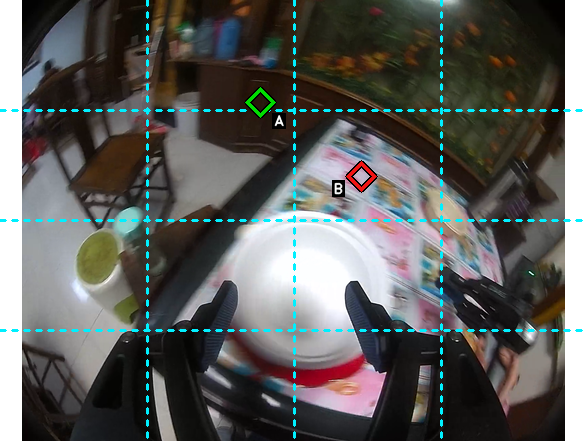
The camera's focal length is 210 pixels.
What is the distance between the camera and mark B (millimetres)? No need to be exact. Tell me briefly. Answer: Estimated at 461 mm.
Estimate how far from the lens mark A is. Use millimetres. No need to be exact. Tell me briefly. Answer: Around 1272 mm.
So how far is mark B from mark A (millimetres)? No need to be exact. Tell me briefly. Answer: About 1186 mm, straight-line.
